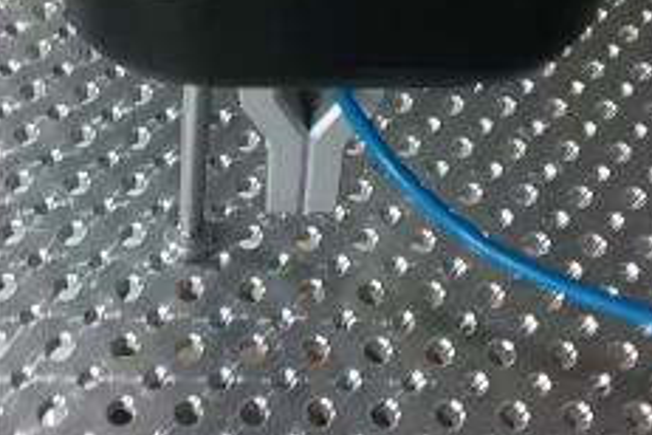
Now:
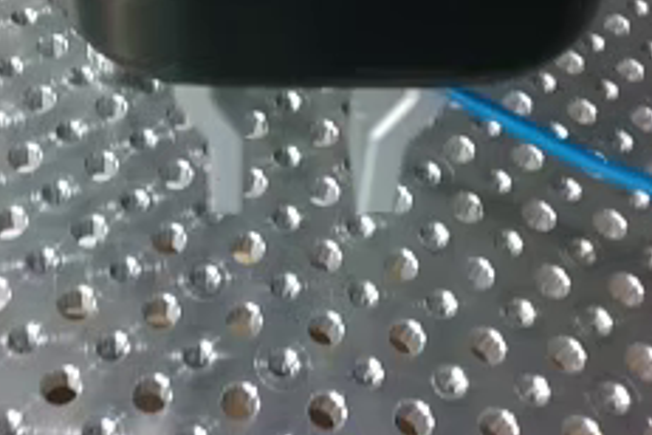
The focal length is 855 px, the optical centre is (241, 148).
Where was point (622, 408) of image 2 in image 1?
out of view
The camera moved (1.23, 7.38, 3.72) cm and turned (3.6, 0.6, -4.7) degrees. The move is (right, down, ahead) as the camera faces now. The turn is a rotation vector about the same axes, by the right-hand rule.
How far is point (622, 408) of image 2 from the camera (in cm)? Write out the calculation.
In image 1: out of view, so can't triangulate
Estimated depth ≈ 20.6 cm
